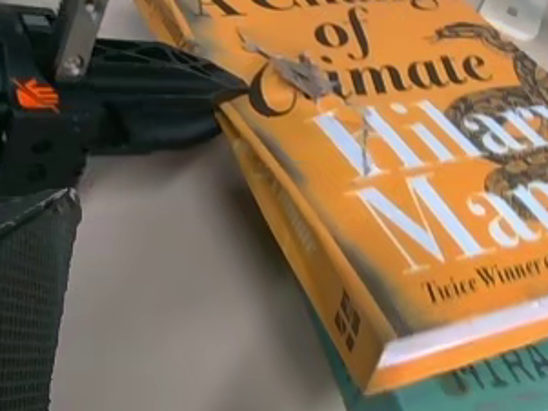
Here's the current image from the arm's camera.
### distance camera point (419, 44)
About 313 mm.

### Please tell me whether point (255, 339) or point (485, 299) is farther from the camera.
Point (255, 339) is farther.

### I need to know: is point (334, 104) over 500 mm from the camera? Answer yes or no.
no

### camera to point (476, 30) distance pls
Estimated at 332 mm.

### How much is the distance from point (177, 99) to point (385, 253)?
They're about 87 mm apart.

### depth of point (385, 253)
Maybe 224 mm.

